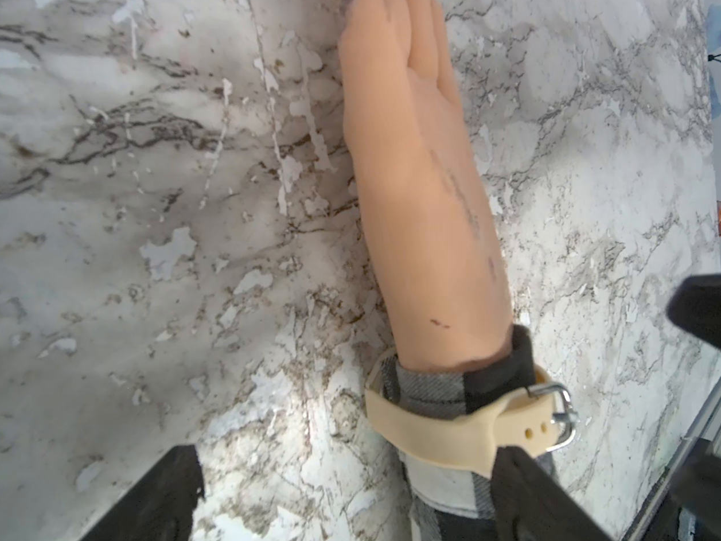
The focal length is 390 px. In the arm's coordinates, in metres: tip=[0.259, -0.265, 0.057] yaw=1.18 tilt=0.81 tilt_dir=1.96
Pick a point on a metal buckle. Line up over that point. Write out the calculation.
Metal buckle: at (569, 419)
Spot straight below the gripper: (264, 410)
Offset right in the picture ≈ 0.085 m
Offset up in the picture ≈ -0.004 m
Picture right, in the arm's axes = (cos(yaw), sin(yaw)) = (cos(1.18), sin(1.18)) = (0.381, 0.925)
Picture up, in the arm's axes = (-sin(yaw), cos(yaw)) = (-0.925, 0.381)
Move = offset right × picture right + offset up × picture up = 0.085 × (0.381, 0.925) + (-0.004) × (-0.925, 0.381) = (0.036, 0.077) m
New position = tip + move = (0.259, -0.265) + (0.036, 0.077) = (0.295, -0.188) m
Length of the move = √(0.036² + 0.077²) = 0.085 m
Lined up before moving (within 0.02 m)? 0.085 ≥ 0.02, so no
